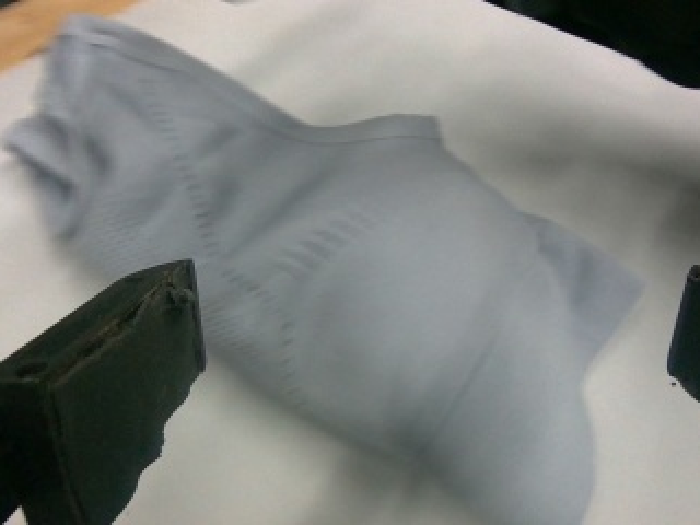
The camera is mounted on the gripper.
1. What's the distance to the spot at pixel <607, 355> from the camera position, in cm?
It's 22.8 cm away.
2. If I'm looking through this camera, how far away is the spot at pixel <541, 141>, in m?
Estimated at 0.312 m.
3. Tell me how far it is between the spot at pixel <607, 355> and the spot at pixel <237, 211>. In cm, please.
Straight line: 19.2 cm.
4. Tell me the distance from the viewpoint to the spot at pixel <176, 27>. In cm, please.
About 36.4 cm.
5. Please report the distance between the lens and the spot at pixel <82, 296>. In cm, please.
Around 23.9 cm.
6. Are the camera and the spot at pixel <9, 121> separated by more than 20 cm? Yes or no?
Yes
